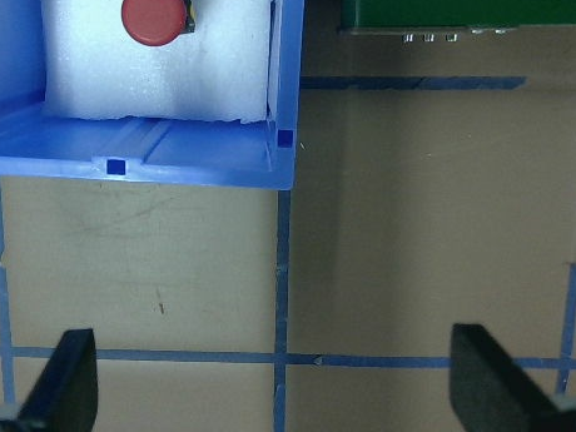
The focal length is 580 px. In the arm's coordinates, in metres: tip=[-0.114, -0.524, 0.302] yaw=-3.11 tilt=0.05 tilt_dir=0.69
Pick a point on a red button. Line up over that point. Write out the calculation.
Red button: at (154, 11)
Going straight down, the gripper lands at: (259, 194)
Offset right in the picture ≈ -0.059 m
Offset up in the picture ≈ 0.103 m
Picture right, in the arm's axes = (cos(yaw), sin(yaw)) = (cos(-3.11), sin(-3.11)) = (-1.000, -0.032)
Picture up, in the arm's axes = (-sin(yaw), cos(yaw)) = (0.032, -1.000)
Move = offset right × picture right + offset up × picture up = -0.059 × (-1.000, -0.032) + 0.103 × (0.032, -1.000) = (0.062, -0.101) m
New position = tip + move = (-0.114, -0.524) + (0.062, -0.101) = (-0.052, -0.625) m
Length of the move = √(0.062² + (-0.101)²) = 0.119 m
Lined up before moving (within 0.02 m)? 0.119 ≥ 0.02, so no
